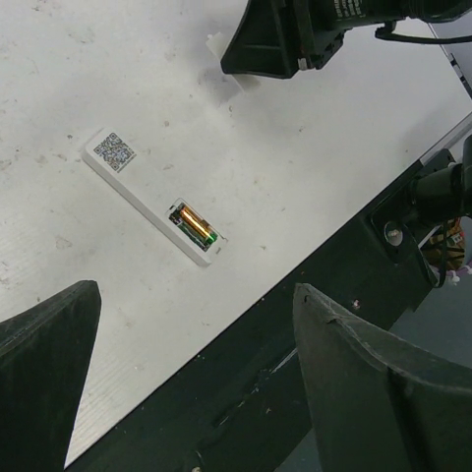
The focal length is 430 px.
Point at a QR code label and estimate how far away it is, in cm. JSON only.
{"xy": [112, 149], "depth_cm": 36.4}
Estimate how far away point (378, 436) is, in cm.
7.4
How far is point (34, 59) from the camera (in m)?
0.371
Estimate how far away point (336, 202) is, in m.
0.491
